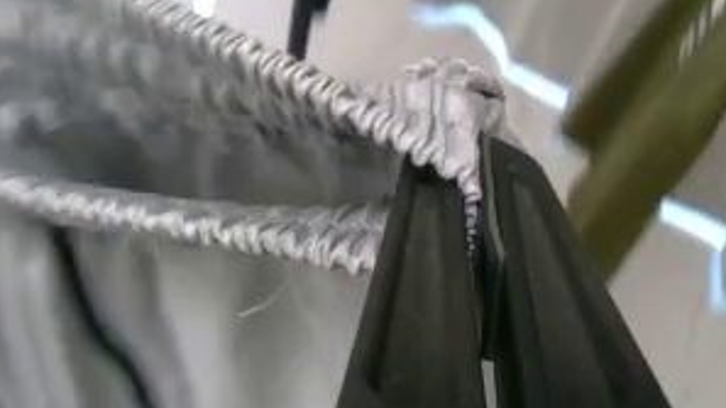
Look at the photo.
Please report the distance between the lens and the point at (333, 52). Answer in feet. 5.1 ft.
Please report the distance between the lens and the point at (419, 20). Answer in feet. 5.4 ft.
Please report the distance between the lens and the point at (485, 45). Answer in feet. 5.4 ft.
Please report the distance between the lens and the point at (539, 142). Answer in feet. 4.9 ft.
